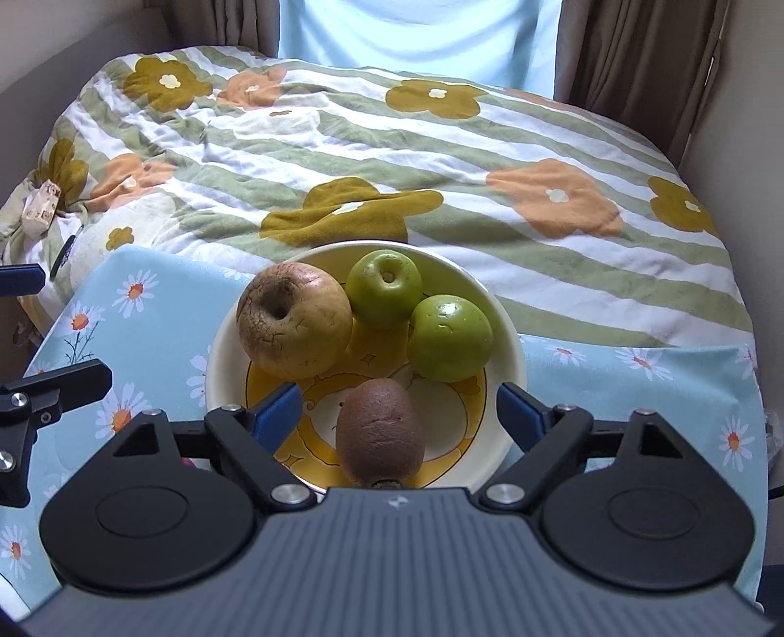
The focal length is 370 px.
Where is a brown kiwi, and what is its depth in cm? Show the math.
Pixel: (379, 436)
Edge pixels: (335, 433), (423, 433)
Apparent size = 423 - 335 = 88 px
Real size ≈ 4.7 cm
Depth = focal length * real size / apparent size = 370 * 4.7 / 88 = 19.8 cm
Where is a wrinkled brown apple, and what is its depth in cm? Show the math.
Pixel: (292, 310)
Edge pixels: (283, 263), (305, 377)
Apparent size = sqrt((305 - 283)^2 + (377 - 263)^2) = 116 px
Real size ≈ 6.8 cm
Depth = focal length * real size / apparent size = 370 * 6.8 / 116 = 21.7 cm
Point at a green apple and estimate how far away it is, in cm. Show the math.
Pixel: (450, 339)
Edge pixels: (447, 382), (454, 295)
Apparent size = sqrt((454 - 447)^2 + (382 - 295)^2) = 87 px
Real size ≈ 5.3 cm
Depth = focal length * real size / apparent size = 370 * 5.3 / 87 = 22.5 cm
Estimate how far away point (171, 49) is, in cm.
106.4
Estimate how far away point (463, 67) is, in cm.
117.1
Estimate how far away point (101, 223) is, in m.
0.573
